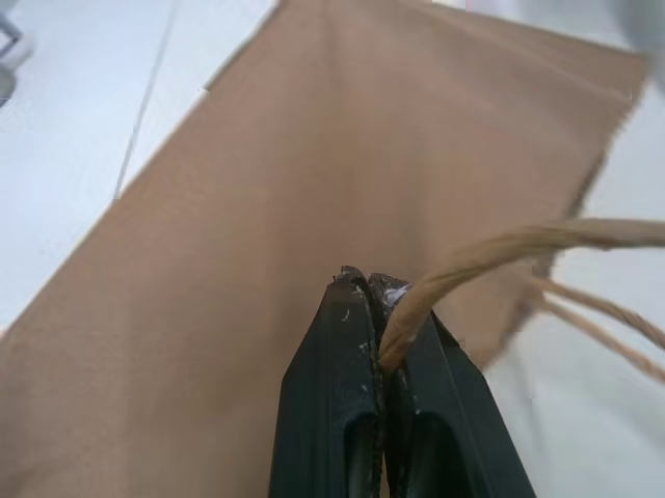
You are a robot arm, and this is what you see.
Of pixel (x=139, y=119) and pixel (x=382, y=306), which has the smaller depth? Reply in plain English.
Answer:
The closer one is pixel (x=382, y=306).
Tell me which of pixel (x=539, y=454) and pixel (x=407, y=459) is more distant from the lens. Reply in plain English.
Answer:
I think pixel (x=539, y=454).
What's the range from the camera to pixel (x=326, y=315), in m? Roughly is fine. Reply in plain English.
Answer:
0.07m or so.
